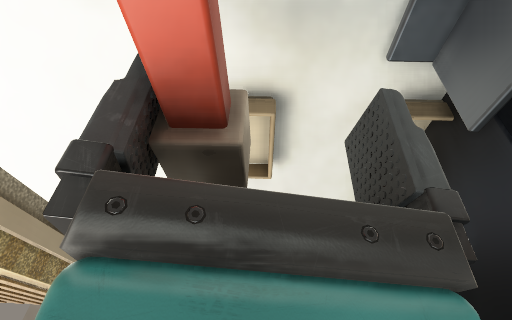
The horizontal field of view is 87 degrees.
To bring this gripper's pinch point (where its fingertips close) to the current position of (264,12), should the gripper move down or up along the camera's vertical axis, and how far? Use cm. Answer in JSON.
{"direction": "up", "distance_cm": 5.9}

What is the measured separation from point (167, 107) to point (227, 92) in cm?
2.1

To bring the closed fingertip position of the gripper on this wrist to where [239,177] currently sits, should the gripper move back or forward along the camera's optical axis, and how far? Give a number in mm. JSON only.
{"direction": "back", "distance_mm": 18}

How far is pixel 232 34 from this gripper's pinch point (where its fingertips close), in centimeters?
7.1

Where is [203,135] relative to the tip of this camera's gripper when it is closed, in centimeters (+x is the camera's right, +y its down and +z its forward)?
(-2.5, 1.9, -3.2)

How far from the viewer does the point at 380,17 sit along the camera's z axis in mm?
158

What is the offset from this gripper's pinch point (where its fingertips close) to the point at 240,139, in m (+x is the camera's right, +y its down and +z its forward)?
(-0.012, 0.020, -0.033)

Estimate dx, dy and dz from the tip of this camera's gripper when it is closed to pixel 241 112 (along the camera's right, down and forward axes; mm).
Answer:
(-12, 9, -26)

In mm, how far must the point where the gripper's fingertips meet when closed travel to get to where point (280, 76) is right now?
75

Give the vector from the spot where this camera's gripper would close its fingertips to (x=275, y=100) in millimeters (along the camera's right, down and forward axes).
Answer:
(8, -18, 76)

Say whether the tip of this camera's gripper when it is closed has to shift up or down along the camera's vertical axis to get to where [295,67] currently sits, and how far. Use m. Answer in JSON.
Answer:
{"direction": "up", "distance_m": 0.037}

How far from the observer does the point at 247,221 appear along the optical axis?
64 millimetres

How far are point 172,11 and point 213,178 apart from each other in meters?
0.064

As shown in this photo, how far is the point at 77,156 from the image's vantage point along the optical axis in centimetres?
7.2

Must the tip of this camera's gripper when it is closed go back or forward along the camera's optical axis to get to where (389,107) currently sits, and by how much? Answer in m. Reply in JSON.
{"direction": "back", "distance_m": 0.018}

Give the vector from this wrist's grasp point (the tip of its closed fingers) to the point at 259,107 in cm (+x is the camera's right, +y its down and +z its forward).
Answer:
(-0.4, -1.1, 7.0)

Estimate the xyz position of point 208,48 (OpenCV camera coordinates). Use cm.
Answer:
(-1.3, -3.0, 7.2)

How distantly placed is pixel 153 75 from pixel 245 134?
0.039 meters

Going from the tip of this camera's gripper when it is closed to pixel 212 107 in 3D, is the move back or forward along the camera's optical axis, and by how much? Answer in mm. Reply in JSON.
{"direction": "back", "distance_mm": 39}

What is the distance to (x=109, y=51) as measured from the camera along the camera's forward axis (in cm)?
18.5
